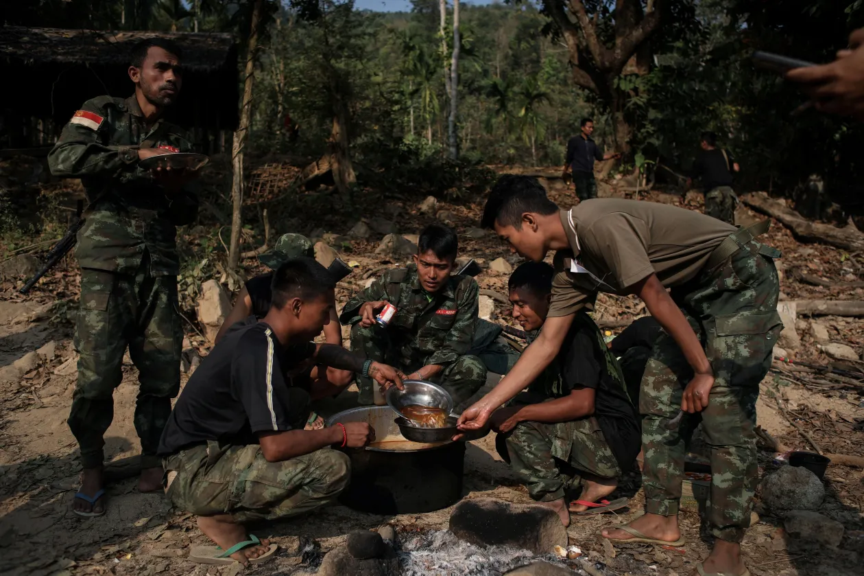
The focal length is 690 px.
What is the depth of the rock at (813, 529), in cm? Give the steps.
Edges: (784, 518), (843, 534)
Real size ≈ 31.9 cm
Apparent size = sqrt((843 - 784)^2 + (534 - 518)^2) = 61 px
Depth = focal length * real size / apparent size = 690 * 31.9 / 61 = 360.8 cm
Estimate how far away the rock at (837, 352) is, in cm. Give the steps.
Edges: (820, 348), (857, 354)
Real size ≈ 38.1 cm
Apparent size = sqrt((857 - 820)^2 + (354 - 348)^2) = 37 px
Depth = focal length * real size / apparent size = 690 * 38.1 / 37 = 710.5 cm
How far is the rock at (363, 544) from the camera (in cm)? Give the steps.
Edges: (346, 544), (385, 544)
Real size ≈ 16.9 cm
Apparent size = 385 - 346 = 39 px
Depth = focal length * real size / apparent size = 690 * 16.9 / 39 = 299.0 cm
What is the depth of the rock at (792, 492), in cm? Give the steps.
Edges: (759, 489), (824, 489)
Real size ≈ 37.2 cm
Apparent size = 824 - 759 = 65 px
Depth = focal length * real size / apparent size = 690 * 37.2 / 65 = 394.9 cm
